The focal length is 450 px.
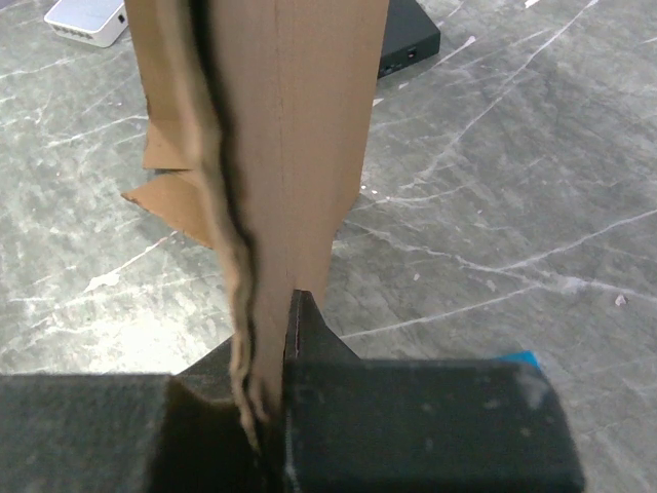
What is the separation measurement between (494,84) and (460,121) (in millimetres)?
51

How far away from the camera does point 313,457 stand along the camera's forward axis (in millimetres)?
30

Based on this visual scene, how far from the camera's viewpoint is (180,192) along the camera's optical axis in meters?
0.404

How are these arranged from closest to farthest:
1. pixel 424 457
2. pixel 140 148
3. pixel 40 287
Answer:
pixel 424 457, pixel 40 287, pixel 140 148

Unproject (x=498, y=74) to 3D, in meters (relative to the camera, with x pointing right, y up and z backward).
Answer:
(0.157, 0.160, -0.417)

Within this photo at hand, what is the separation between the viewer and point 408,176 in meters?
0.387

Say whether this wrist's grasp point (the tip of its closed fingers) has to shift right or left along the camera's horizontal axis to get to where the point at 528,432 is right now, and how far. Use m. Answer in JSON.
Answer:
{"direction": "right", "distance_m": 0.026}

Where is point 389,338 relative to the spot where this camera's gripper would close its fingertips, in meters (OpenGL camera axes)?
(0.057, -0.050, -0.185)

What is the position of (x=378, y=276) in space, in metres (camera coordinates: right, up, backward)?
(0.039, -0.024, -0.354)

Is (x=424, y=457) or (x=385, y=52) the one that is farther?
(x=385, y=52)

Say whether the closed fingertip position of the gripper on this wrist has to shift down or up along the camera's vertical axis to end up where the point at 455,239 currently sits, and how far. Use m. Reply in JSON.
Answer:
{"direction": "up", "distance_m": 0.023}

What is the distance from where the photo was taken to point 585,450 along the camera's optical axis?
0.285 m

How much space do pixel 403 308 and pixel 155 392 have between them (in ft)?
1.045

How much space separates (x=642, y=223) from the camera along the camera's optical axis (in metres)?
0.339

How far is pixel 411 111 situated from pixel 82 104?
1.218ft

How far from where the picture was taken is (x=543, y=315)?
32.3cm

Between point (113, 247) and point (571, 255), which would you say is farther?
point (113, 247)

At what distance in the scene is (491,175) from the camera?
1.231ft

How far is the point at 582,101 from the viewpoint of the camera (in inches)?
15.35

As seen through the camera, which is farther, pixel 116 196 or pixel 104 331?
pixel 116 196

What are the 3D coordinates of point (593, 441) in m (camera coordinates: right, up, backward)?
(0.168, -0.123, -0.287)

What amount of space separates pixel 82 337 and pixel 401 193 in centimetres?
30.1

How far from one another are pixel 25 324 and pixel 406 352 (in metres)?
0.337

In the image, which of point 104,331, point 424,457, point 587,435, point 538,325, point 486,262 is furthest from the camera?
point 104,331

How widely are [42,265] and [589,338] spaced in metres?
0.467

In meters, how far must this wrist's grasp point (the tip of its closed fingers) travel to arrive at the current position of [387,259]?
0.219

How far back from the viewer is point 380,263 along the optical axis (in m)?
0.359
